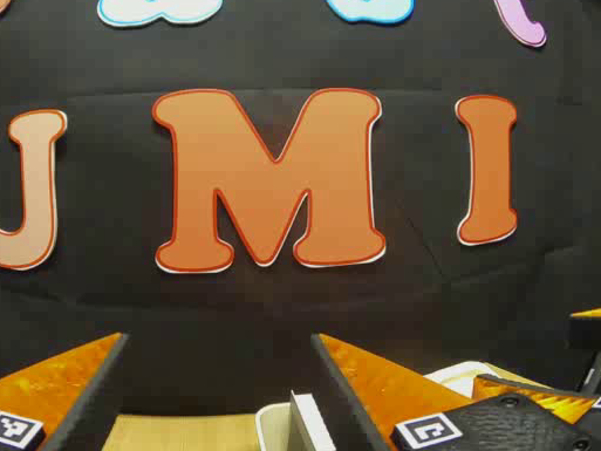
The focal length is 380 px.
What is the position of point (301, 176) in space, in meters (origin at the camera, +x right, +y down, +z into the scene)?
(0.003, -0.089, 0.597)

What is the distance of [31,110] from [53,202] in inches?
7.60

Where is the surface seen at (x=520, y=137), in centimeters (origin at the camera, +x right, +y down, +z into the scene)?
(48.3, -18.2, 68.3)

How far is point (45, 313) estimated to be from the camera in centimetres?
54.5

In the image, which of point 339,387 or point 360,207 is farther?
point 360,207

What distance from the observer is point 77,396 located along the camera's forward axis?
8.6 cm

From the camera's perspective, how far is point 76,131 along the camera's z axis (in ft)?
1.68

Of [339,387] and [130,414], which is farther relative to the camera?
[130,414]

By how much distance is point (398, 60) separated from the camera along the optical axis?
61.9cm

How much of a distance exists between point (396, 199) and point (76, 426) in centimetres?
63.1

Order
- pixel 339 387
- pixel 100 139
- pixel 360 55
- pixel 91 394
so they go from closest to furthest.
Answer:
1. pixel 91 394
2. pixel 339 387
3. pixel 100 139
4. pixel 360 55

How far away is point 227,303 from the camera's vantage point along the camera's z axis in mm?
608

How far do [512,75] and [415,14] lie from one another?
0.909 feet

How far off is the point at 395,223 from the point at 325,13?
44.8cm

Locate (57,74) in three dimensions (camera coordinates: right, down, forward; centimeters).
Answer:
(-41.0, -28.9, 49.3)

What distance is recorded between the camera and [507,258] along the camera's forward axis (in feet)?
2.32

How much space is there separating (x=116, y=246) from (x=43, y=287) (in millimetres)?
174

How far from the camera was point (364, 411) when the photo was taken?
96 mm

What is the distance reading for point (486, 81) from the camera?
667 millimetres

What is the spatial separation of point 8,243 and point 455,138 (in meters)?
0.85

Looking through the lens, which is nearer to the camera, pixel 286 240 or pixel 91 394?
pixel 91 394

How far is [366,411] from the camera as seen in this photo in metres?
0.10

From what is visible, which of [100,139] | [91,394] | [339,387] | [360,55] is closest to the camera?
[91,394]
